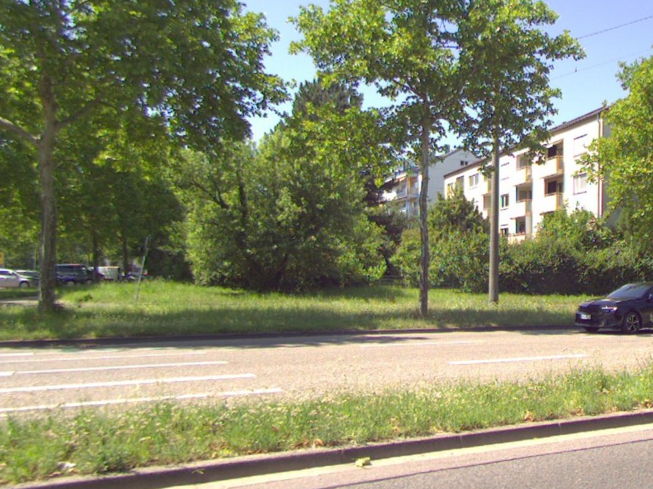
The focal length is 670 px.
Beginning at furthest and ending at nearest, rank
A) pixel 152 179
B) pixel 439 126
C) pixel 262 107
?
pixel 152 179, pixel 439 126, pixel 262 107

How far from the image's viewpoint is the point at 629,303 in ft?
57.3

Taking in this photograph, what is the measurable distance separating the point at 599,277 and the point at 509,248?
5883 millimetres

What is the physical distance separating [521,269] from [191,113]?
2469 centimetres

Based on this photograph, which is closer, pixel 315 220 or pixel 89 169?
pixel 315 220

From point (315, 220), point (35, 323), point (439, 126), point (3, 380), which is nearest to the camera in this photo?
point (3, 380)

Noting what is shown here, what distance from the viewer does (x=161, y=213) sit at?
59433 millimetres

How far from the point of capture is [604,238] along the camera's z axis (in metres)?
42.1

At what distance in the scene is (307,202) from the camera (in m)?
37.2

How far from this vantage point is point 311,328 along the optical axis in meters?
17.4

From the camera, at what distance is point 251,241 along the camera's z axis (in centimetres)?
3475

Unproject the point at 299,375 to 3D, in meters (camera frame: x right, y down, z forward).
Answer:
(-0.33, 1.64, 8.90)

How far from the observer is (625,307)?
1727cm

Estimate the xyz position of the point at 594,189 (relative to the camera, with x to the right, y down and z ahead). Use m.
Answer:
(18.74, -3.77, 44.95)

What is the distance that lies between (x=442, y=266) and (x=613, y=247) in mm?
11849

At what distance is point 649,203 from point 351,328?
1693 centimetres

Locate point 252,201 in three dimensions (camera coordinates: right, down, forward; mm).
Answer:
(-3621, -2137, 35995)

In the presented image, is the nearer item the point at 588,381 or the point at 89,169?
the point at 588,381

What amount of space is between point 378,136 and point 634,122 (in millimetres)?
10573

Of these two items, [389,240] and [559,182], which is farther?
[559,182]

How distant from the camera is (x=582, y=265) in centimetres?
3849

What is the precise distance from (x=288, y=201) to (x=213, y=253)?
232 inches

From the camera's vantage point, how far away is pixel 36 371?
9.26m
